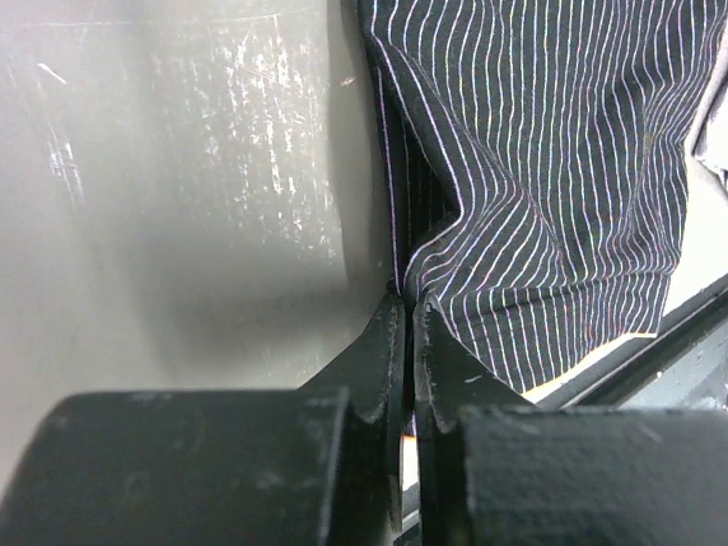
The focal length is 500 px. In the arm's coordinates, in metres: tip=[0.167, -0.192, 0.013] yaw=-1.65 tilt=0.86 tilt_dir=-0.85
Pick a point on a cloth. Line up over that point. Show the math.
Cloth: pixel (544, 63)
Going straight down, the gripper lands at: (402, 301)
Error right in the picture ~ 0.052 m
Error up in the picture ~ 0.070 m
Picture right, in the arm's axes = (cos(yaw), sin(yaw)) = (cos(-1.65), sin(-1.65)) = (-0.079, -0.997)
Picture up, in the arm's axes = (-sin(yaw), cos(yaw)) = (0.997, -0.079)
Move = error right * picture right + error up * picture up = 0.052 * (-0.079, -0.997) + 0.070 * (0.997, -0.079) = (0.066, -0.057) m
Target = tip + move = (0.167, -0.192) + (0.066, -0.057) = (0.233, -0.249) m
Length of the move = sqrt(0.066**2 + (-0.057)**2) = 0.087 m
Lined up to begin with (within 0.02 m)? 0.087 >= 0.02, so no
